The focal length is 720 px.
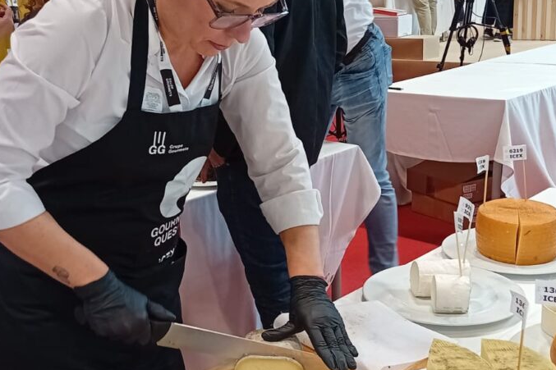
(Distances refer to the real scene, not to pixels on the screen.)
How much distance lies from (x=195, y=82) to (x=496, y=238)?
0.75 metres

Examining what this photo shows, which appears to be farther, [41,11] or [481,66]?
[481,66]

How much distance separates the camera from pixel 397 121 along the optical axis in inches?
140

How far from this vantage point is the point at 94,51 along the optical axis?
1.04 metres

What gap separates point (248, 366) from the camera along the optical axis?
1.05m

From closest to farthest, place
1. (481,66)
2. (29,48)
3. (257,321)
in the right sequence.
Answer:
1. (29,48)
2. (257,321)
3. (481,66)

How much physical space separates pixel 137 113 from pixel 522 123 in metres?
2.55

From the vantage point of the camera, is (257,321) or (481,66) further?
(481,66)

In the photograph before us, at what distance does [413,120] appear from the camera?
349cm

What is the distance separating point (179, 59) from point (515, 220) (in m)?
0.80

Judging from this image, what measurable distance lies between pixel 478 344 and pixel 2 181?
0.79 m

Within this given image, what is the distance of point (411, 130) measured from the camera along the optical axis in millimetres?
3521

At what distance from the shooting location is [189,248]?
2.03m

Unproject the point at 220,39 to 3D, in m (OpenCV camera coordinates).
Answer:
(-0.08, -0.21, 1.06)

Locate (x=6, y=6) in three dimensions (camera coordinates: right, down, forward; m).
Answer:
(-1.04, -0.69, 2.73)

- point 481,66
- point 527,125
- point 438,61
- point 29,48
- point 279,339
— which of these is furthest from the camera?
point 438,61

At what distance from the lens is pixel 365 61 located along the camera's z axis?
262 cm

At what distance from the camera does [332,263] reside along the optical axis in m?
2.58

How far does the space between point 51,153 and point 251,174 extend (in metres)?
0.41

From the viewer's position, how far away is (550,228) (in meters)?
1.51

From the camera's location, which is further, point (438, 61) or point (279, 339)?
point (438, 61)

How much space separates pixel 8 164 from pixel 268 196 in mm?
513

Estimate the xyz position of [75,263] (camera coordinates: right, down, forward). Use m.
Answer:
(-0.30, 0.12, 1.07)
